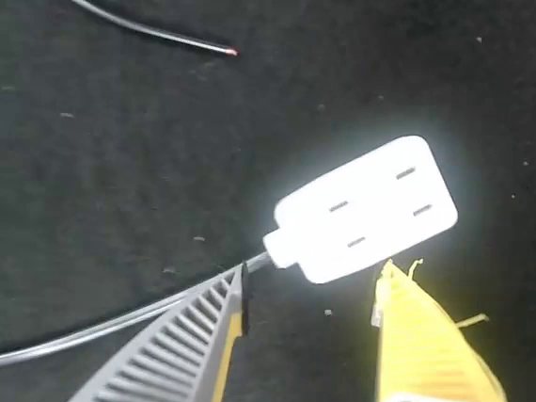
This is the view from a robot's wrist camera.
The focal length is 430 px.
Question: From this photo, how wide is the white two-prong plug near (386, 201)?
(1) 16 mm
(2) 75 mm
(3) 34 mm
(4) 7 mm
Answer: 3

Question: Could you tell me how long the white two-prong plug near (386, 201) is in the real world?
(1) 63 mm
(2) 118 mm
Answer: 1

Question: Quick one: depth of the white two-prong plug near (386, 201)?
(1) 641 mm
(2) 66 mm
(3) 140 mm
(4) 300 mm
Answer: 3

